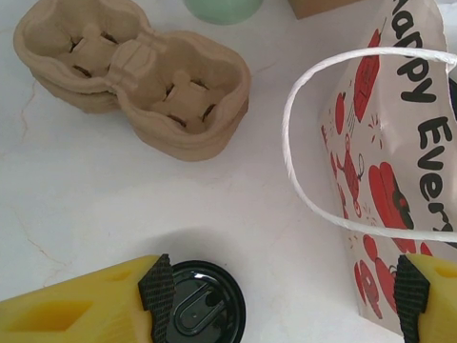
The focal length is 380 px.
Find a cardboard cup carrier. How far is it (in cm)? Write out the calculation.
Pixel: (133, 68)
Edge pixels: (25, 14), (239, 122)
Size in pixels = √((239 − 25)² + (122 − 14)²) = 240 px
True size ≈ 21.9 cm
Depth = focal length × true size ÷ size in pixels = 380 × 21.9 ÷ 240 = 34.7 cm
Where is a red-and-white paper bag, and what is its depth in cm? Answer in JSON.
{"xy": [405, 154], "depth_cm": 19.0}
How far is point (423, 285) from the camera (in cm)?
7.7
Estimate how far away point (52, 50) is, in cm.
35.9
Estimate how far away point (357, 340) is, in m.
0.362
